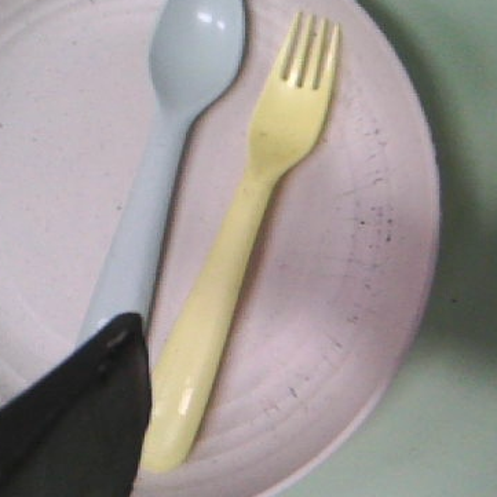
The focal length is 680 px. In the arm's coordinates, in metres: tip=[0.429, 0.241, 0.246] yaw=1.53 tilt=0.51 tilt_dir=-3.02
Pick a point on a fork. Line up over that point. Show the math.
Fork: pixel (293, 102)
Spot straight below the gripper: (371, 315)
Error right in the image ≈ -0.024 m
Error up in the image ≈ 0.072 m
Image right, in the arm's axes = (cos(yaw), sin(yaw)) = (cos(1.53), sin(1.53)) = (0.041, 0.999)
Image up, in the arm's axes = (-sin(yaw), cos(yaw)) = (-0.999, 0.041)
Move = error right × image right + error up × image up = -0.024 × (0.041, 0.999) + 0.072 × (-0.999, 0.041) = (-0.073, -0.021) m
Goal = tip + move = (0.429, 0.241) + (-0.073, -0.021) = (0.356, 0.220) m
Length of the move = √((-0.073)² + (-0.021)²) = 0.076 m
Already lined up (within 0.02 m)? 0.076 ≥ 0.02, so no
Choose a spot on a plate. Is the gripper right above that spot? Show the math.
Plate: pixel (21, 91)
Spot straight below the gripper: (371, 315)
Error right in the image ≈ -0.122 m
Error up in the image ≈ 0.080 m
Image right, in the arm's axes = (cos(yaw), sin(yaw)) = (cos(1.53), sin(1.53)) = (0.041, 0.999)
Image up, in the arm's axes = (-sin(yaw), cos(yaw)) = (-0.999, 0.041)
Move = error right × image right + error up × image up = -0.122 × (0.041, 0.999) + 0.080 × (-0.999, 0.041) = (-0.085, -0.119) m
Goal = tip + move = (0.429, 0.241) + (-0.085, -0.119) = (0.344, 0.122) m
Length of the move = √((-0.085)² + (-0.119)²) = 0.146 m
Lined up (within 0.02 m)? 0.146 ≥ 0.02, so no
